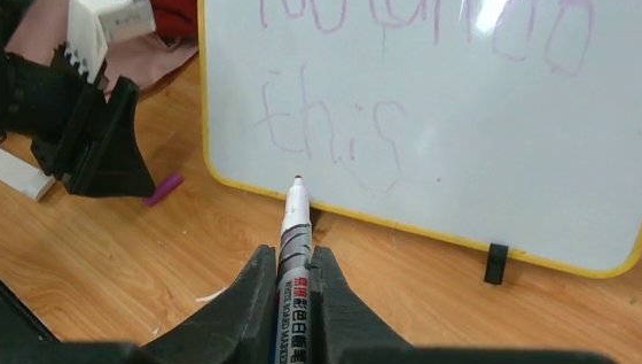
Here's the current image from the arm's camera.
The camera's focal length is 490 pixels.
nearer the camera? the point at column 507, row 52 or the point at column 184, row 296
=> the point at column 507, row 52
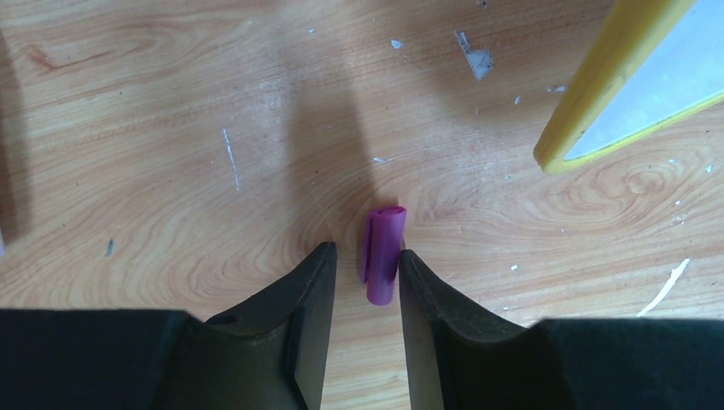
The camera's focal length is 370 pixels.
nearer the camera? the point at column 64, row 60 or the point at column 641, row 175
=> the point at column 64, row 60
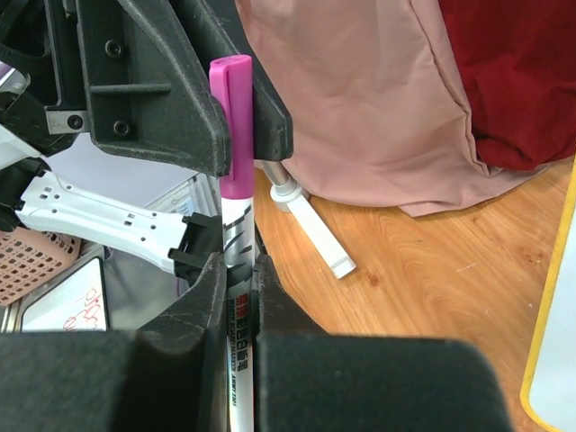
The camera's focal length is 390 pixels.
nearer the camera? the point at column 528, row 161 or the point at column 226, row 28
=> the point at column 226, row 28
